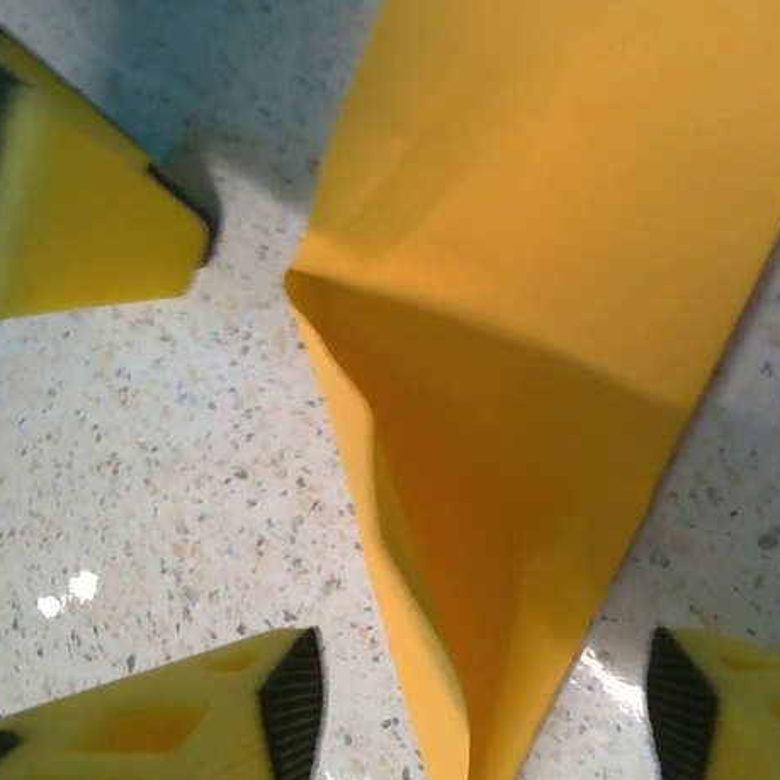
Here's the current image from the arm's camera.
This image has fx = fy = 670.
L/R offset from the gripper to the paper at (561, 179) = 1.5 cm to the right
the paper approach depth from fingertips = 6.4 cm
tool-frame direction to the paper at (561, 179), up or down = up
